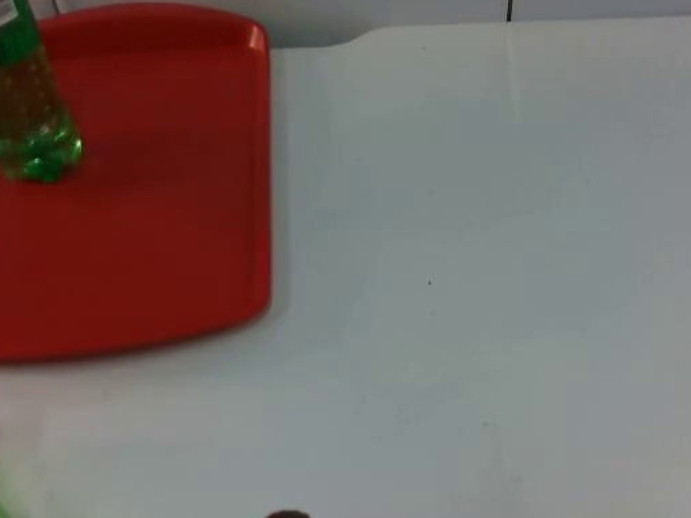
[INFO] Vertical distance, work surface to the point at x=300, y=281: 0.0 cm
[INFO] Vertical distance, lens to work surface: 38.6 cm
